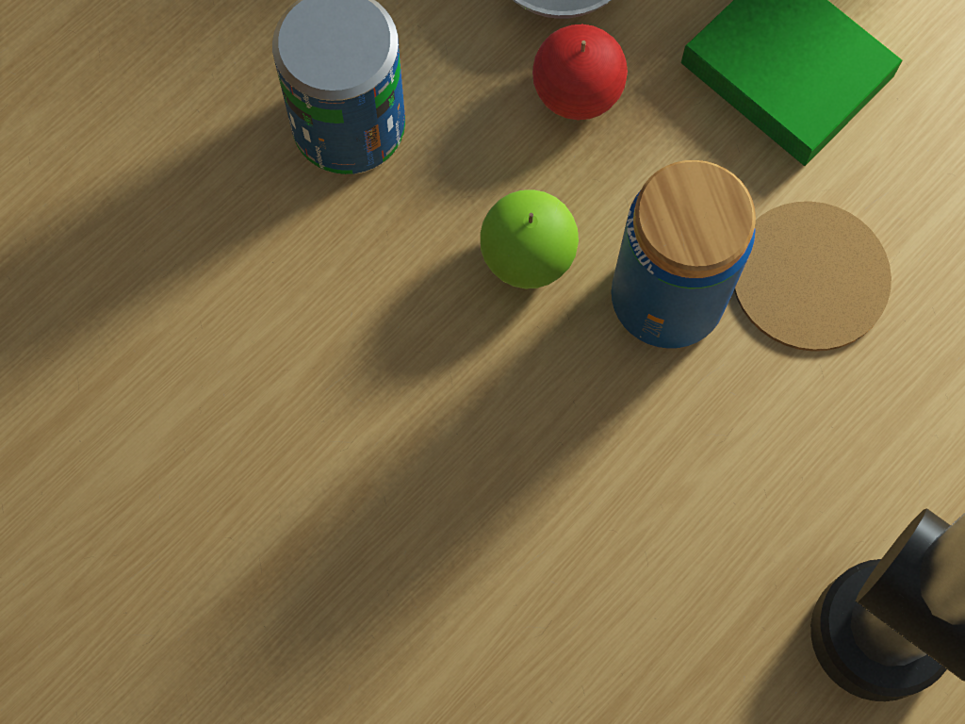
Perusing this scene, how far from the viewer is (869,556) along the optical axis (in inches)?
36.46

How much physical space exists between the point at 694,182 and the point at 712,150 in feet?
0.522

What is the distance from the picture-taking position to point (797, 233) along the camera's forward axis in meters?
0.986

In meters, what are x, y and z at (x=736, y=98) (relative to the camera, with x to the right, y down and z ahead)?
(0.165, -0.171, 1.006)

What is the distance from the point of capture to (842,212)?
99.1 centimetres

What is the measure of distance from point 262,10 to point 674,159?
293mm

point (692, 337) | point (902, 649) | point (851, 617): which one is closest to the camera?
point (902, 649)

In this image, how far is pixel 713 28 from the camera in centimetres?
100.9

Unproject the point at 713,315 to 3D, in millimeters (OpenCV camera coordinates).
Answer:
(138, -28, 922)

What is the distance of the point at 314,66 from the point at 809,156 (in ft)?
1.057

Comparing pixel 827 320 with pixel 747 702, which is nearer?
pixel 747 702

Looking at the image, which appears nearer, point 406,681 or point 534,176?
point 406,681

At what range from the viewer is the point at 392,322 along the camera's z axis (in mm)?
971

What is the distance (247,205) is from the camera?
0.995 metres

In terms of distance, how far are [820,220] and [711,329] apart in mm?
107

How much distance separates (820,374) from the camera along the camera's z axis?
96.1 cm

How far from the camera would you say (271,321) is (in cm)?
97.0
